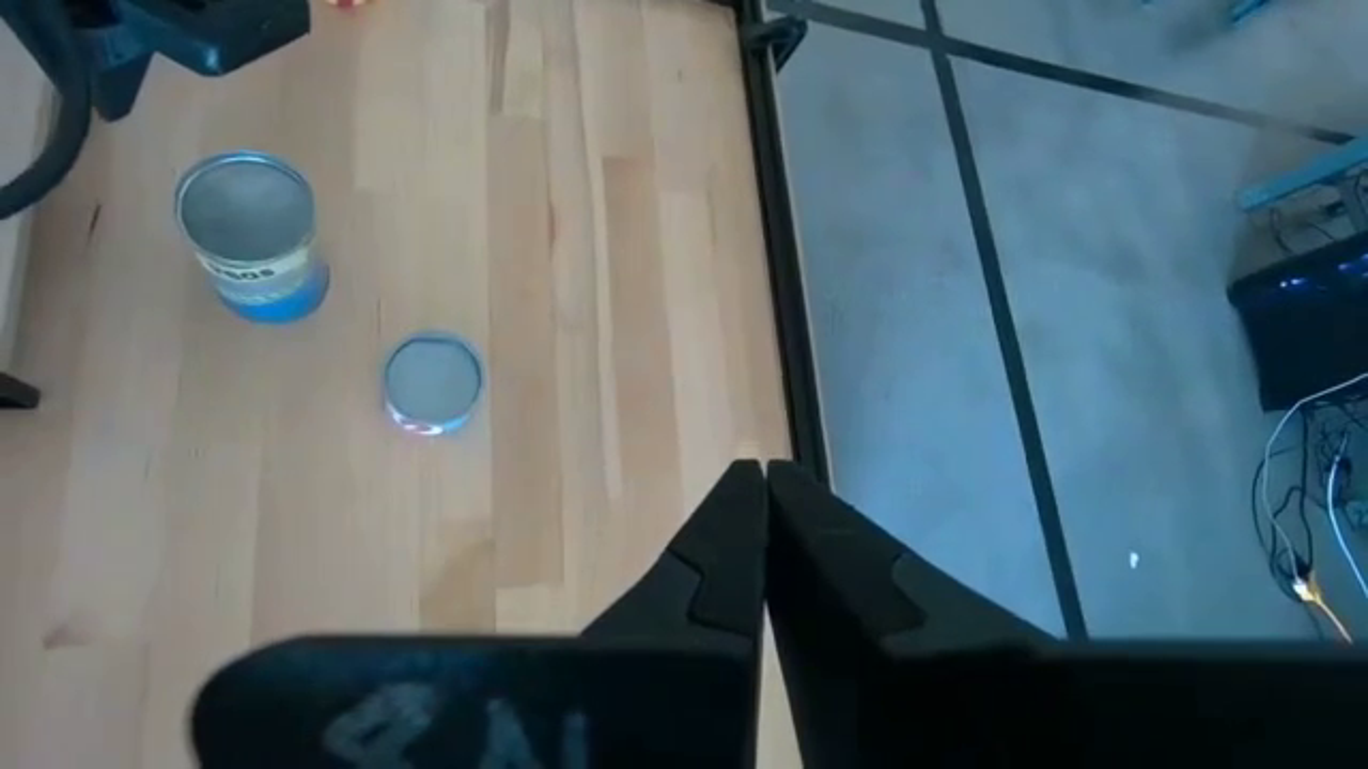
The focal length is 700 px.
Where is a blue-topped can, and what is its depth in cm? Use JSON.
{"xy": [244, 195], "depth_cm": 37.7}
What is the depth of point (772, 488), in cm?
9.6
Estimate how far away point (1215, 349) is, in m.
2.292
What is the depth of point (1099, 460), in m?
1.945
